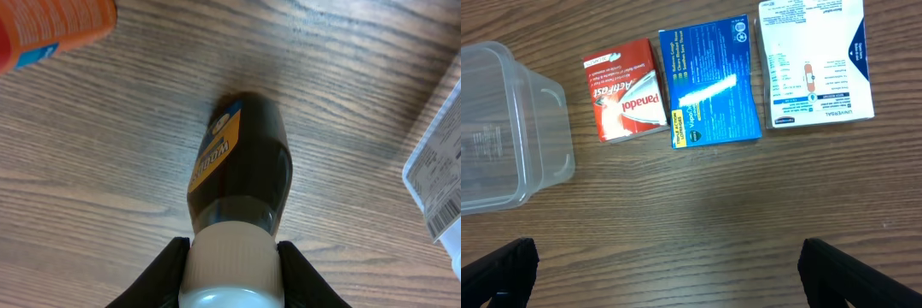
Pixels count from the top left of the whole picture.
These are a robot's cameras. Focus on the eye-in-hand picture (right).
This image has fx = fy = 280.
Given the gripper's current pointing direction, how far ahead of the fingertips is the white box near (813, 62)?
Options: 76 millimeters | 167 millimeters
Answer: 167 millimeters
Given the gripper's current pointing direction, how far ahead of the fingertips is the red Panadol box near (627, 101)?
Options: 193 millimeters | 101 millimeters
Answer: 193 millimeters
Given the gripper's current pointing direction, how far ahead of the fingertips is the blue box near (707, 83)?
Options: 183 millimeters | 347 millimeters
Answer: 183 millimeters
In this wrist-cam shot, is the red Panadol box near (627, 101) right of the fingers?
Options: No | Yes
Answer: No
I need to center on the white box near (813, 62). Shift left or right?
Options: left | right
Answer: right
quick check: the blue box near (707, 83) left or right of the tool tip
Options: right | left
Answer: right
